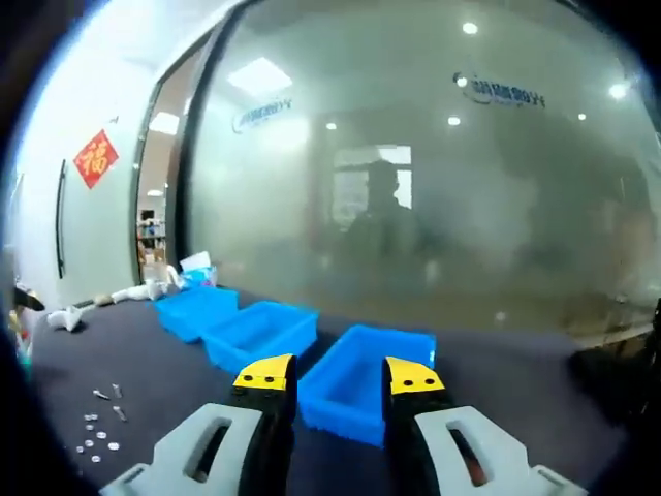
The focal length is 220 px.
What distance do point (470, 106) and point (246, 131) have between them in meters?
0.601

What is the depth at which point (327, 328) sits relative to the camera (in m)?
0.408

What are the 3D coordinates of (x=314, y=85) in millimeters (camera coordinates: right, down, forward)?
(-68, -442, 440)

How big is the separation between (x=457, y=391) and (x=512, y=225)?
1.054 feet

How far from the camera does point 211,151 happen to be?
614 millimetres

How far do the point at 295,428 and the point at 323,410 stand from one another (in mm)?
49

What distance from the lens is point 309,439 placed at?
15.3 centimetres

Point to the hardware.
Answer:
(101, 435)

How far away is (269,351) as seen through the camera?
0.764 ft

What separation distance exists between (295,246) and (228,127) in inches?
19.15

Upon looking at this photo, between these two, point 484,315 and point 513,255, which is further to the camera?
point 484,315

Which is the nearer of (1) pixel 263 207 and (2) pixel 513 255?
(2) pixel 513 255

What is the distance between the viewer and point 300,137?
477mm

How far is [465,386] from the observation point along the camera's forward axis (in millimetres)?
213

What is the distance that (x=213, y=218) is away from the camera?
63.8 centimetres

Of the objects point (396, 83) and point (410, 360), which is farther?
point (396, 83)

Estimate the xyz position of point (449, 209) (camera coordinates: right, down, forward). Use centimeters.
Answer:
(21.0, -8.8, 37.8)

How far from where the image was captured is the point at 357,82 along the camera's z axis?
40.0cm
